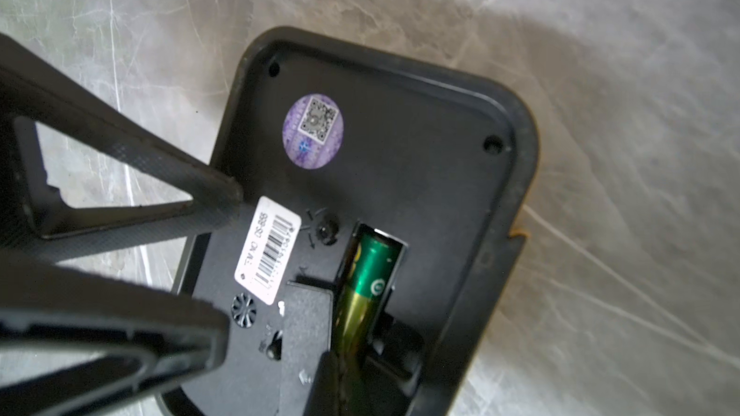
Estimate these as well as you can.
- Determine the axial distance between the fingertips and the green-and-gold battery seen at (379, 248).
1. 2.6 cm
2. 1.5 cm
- 2. 1.5 cm
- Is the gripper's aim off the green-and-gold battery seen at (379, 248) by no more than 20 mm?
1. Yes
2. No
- 2. No
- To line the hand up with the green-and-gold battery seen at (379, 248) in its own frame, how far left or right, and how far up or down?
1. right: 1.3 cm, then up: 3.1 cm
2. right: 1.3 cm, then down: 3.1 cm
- 1. right: 1.3 cm, then up: 3.1 cm
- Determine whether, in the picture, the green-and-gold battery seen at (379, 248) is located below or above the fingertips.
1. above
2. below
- 1. above
